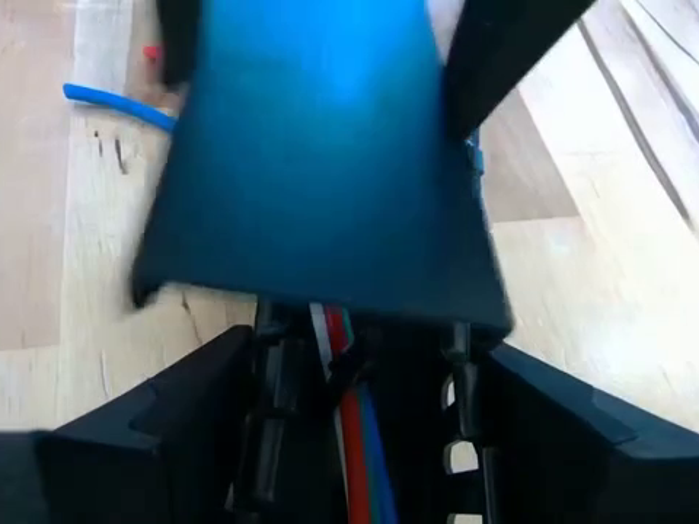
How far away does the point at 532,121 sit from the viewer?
0.194 metres

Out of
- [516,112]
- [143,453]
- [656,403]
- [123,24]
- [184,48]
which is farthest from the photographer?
[516,112]

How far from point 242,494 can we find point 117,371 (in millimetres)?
57

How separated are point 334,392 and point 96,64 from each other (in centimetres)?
14.4

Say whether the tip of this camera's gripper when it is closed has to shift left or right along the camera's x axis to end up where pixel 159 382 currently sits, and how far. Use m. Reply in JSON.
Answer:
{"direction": "left", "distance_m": 0.031}

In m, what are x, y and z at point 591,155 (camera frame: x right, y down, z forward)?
(0.095, -0.042, 0.193)

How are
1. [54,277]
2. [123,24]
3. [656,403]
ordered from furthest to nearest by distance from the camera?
1. [123,24]
2. [656,403]
3. [54,277]

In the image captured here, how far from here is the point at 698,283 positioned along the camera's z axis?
0.175 meters

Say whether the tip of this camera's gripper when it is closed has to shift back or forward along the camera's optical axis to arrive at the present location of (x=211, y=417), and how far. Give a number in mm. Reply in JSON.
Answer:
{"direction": "back", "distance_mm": 37}

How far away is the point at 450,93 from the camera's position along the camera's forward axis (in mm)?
87

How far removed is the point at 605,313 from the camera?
160mm

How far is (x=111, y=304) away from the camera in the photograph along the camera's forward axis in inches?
4.84

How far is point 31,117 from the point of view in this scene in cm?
14.3

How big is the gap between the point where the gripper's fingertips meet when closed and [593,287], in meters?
0.097

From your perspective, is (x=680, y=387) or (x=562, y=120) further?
(x=562, y=120)

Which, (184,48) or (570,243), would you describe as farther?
(570,243)

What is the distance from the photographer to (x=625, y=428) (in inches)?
2.53

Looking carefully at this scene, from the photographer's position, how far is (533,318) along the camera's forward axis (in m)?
0.153

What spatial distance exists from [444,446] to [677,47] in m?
0.248

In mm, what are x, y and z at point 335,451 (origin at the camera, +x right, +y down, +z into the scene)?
(-3, 37, 92)

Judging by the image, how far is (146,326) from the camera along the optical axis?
123 millimetres

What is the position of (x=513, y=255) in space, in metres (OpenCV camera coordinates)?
(0.054, -0.002, 0.162)

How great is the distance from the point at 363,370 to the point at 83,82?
13.9 centimetres

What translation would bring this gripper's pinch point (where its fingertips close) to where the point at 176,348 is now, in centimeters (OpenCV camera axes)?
(-4.7, 0.3, 1.2)

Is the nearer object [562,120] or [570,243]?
[570,243]

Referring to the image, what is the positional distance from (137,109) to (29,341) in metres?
0.082
